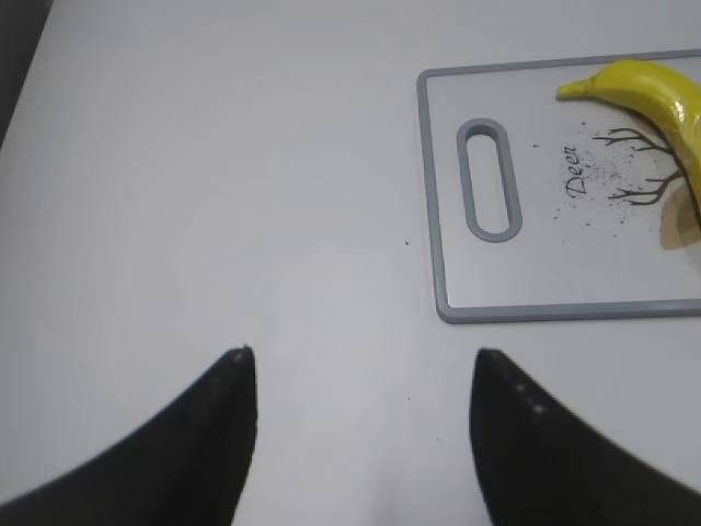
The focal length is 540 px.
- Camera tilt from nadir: 24 deg
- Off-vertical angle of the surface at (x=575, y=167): 89 deg
